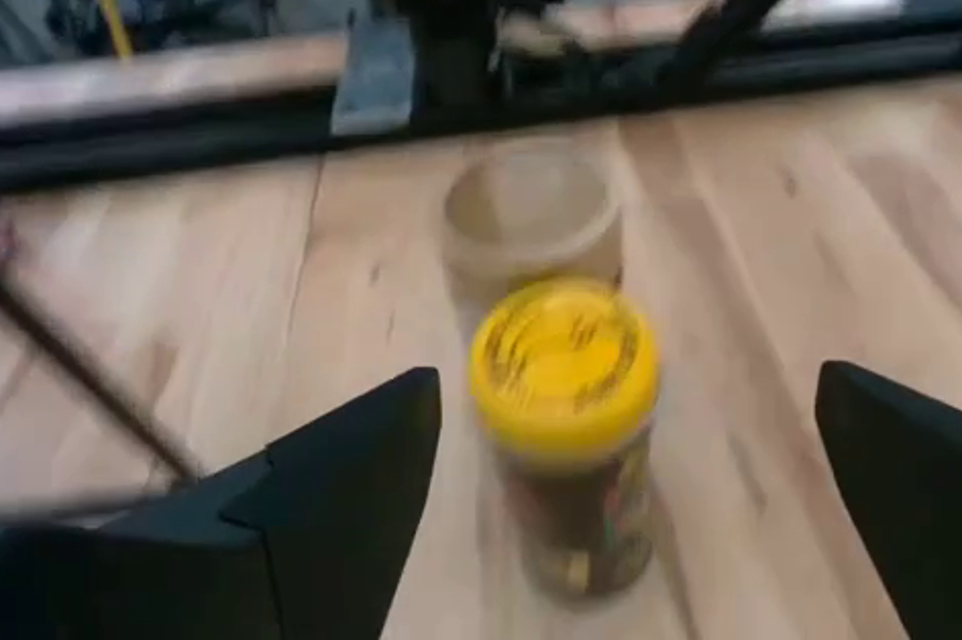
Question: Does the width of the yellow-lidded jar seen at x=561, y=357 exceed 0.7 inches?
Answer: yes

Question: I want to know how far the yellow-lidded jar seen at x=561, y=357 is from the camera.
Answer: 16.0 centimetres from the camera.

